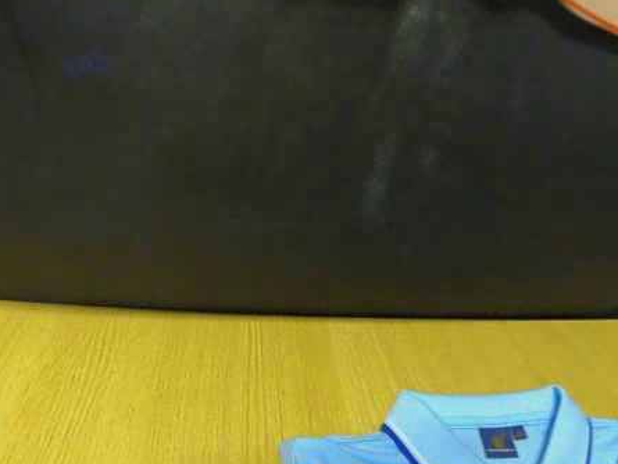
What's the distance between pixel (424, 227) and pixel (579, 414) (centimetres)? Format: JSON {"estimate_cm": 20.2}
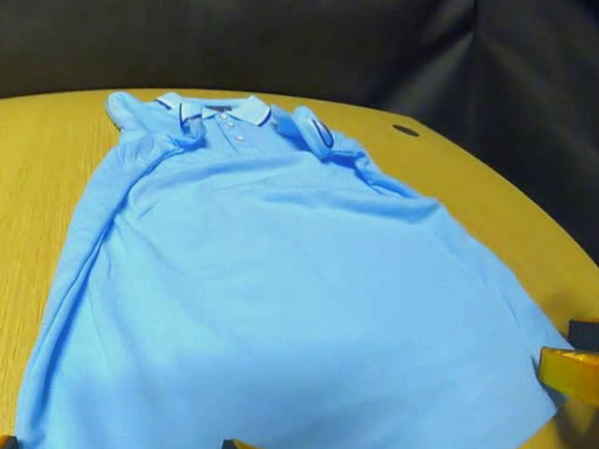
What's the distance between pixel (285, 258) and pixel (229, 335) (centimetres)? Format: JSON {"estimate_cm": 8.3}
